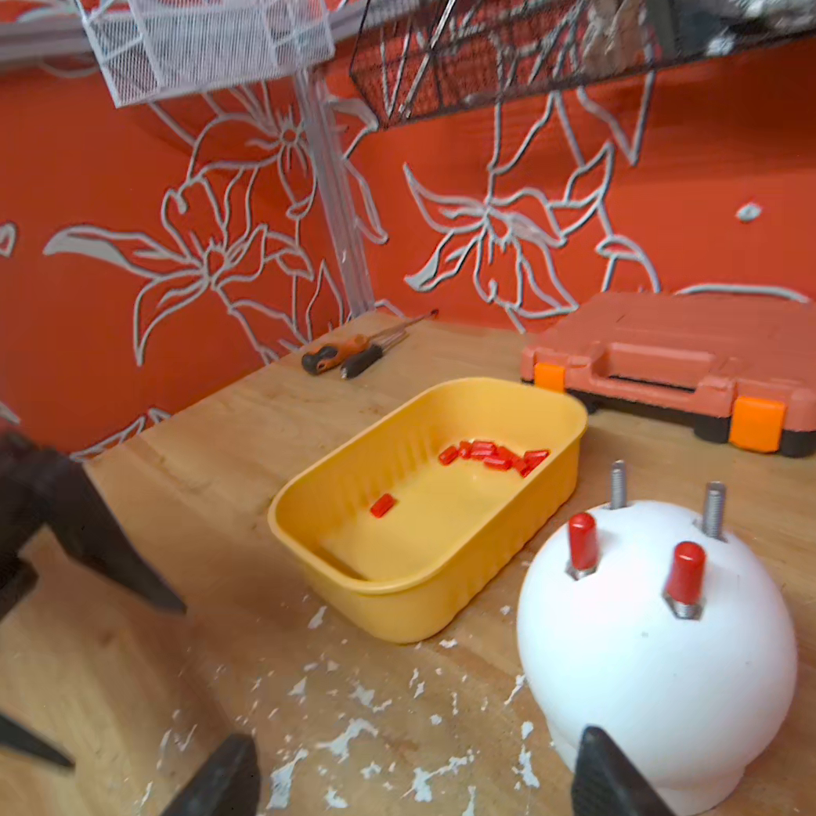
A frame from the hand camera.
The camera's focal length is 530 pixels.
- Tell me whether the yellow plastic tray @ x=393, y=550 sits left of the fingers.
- Yep
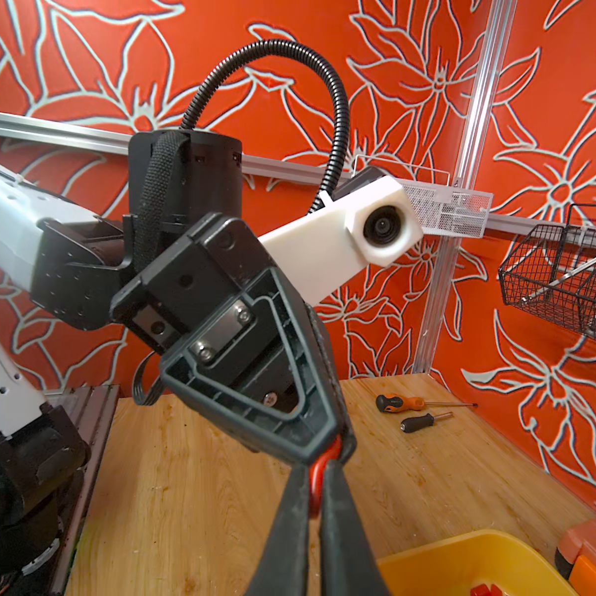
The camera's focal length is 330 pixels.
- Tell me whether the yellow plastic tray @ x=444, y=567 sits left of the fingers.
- Nope
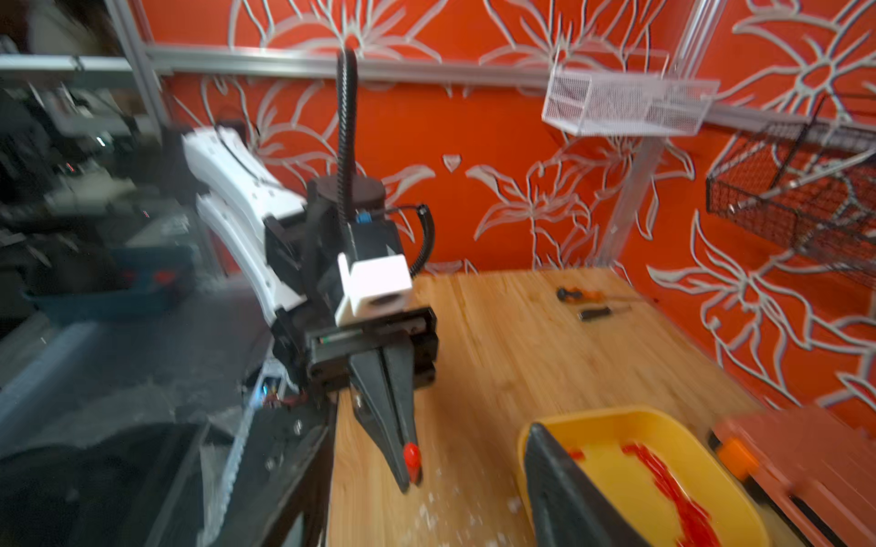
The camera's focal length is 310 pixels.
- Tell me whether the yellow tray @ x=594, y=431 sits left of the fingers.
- Nope
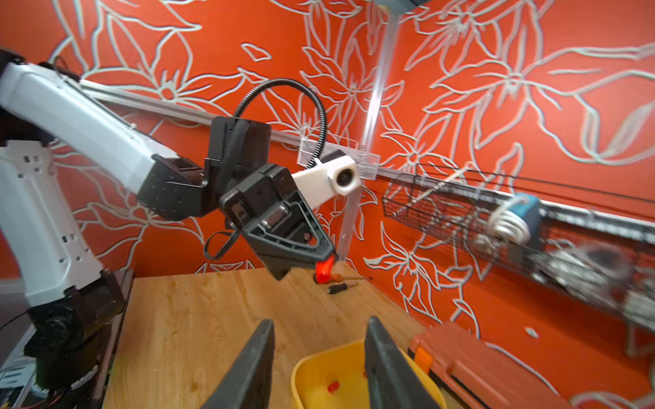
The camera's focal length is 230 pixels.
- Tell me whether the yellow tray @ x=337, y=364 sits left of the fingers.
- Nope
